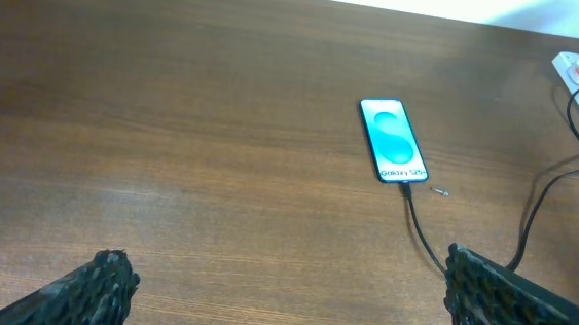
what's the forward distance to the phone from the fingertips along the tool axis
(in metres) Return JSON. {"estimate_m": 0.392}
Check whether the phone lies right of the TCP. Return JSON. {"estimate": true}
